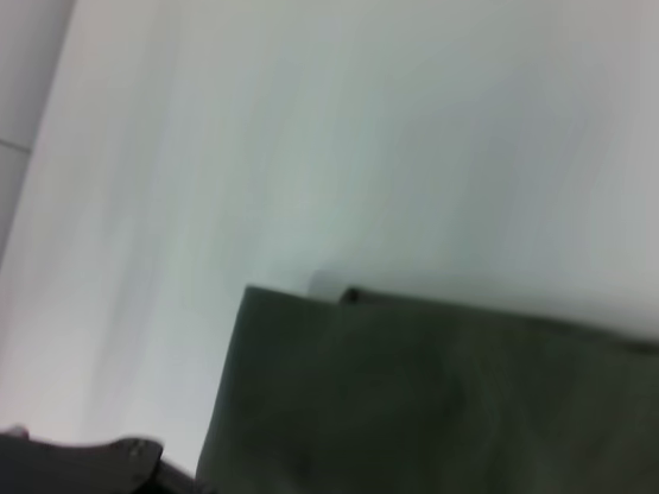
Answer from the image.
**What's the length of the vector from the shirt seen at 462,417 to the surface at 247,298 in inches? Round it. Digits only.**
6

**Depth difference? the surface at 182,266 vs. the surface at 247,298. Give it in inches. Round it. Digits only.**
4

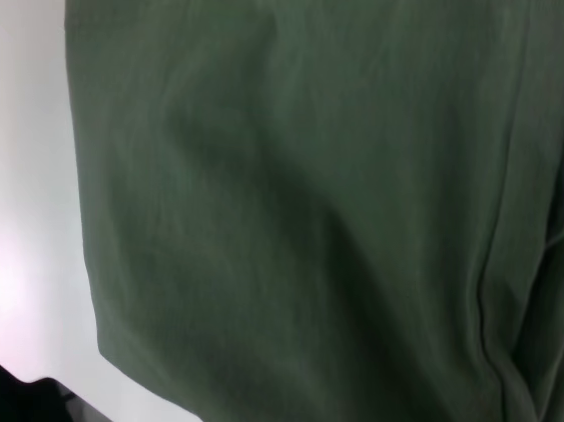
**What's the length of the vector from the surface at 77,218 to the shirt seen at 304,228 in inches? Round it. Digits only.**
9

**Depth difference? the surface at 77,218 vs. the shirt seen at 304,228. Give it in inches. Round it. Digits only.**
7

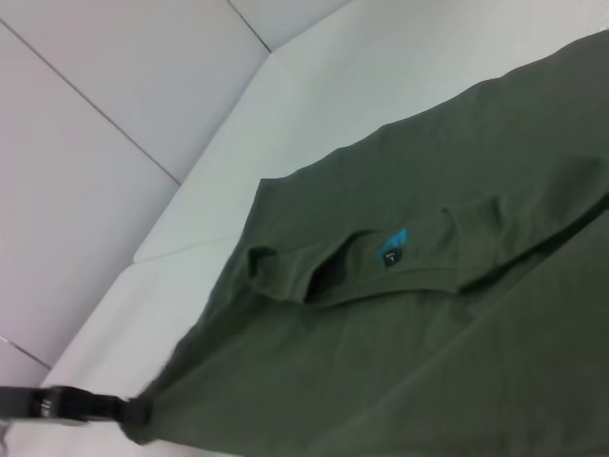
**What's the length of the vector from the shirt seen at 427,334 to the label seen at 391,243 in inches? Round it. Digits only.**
5

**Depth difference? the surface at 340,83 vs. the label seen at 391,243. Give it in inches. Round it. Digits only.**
16

